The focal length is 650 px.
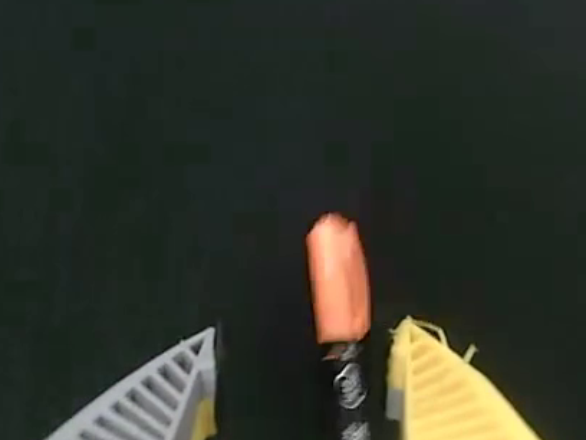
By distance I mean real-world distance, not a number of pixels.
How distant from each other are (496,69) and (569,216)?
6.9 cm

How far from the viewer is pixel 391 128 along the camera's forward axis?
0.844ft

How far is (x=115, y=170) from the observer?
0.217 m

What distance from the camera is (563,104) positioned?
0.953ft

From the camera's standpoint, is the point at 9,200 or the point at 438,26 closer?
the point at 9,200

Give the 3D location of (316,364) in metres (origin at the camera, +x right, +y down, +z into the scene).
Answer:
(0.008, 0.047, 0.216)

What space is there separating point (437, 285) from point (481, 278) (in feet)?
0.064

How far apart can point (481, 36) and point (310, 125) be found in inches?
3.85

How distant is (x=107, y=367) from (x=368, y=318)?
0.082 m

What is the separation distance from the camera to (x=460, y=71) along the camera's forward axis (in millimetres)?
278

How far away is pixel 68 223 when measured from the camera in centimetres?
20.6

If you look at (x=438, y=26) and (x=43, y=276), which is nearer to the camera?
(x=43, y=276)

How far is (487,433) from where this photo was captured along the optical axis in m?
0.098

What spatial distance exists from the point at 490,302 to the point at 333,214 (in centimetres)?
6.7

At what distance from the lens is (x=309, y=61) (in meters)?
0.256

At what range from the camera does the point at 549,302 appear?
253mm

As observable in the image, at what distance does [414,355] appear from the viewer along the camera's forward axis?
0.402 feet

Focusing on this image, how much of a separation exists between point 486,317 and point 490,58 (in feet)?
0.377

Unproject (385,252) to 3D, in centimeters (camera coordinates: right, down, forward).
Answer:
(3.3, 1.2, 23.8)

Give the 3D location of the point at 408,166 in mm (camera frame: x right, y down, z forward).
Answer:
(44, -21, 254)
